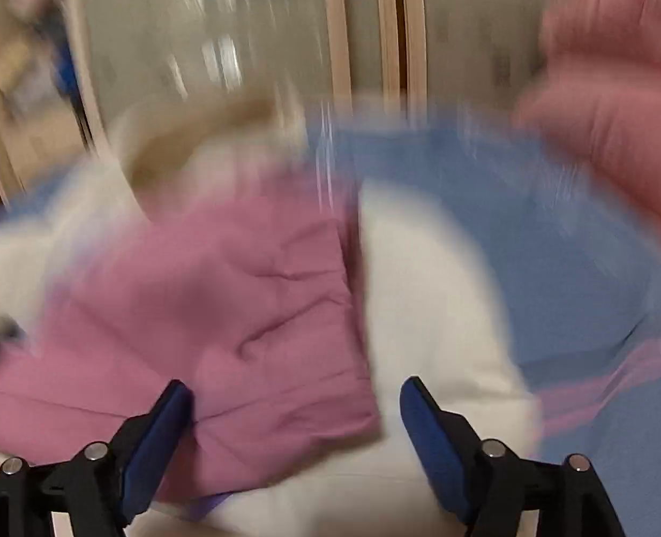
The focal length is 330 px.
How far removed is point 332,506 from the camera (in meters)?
0.099

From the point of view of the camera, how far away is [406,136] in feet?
1.823

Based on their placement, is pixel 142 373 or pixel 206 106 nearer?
pixel 142 373

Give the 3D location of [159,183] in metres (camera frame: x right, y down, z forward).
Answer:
(-0.190, -0.100, 0.332)

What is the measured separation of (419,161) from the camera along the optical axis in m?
0.458

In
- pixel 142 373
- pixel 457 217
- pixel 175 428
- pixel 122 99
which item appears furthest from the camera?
pixel 122 99

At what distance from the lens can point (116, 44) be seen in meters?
0.688

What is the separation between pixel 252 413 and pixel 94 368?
3.57 inches

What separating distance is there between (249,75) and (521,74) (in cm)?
87.1

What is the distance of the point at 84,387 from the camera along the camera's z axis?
12.1cm

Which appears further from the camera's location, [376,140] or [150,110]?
[150,110]

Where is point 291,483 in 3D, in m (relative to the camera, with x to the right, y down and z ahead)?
(-0.013, 0.081, 0.107)

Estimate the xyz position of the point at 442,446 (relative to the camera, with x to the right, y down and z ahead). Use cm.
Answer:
(3.4, 5.0, 8.2)

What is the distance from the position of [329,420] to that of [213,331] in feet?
0.202

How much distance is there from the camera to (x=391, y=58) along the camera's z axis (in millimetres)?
854

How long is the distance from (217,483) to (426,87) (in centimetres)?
107.2

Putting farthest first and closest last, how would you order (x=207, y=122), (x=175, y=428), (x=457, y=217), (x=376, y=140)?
(x=376, y=140), (x=207, y=122), (x=457, y=217), (x=175, y=428)

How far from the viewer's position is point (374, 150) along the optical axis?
1.624ft

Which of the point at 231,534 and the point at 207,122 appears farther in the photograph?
the point at 207,122

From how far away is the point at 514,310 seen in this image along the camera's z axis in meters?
0.209

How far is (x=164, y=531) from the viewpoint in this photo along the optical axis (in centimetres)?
9.4

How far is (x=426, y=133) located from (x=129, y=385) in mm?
610

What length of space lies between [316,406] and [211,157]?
0.345 m
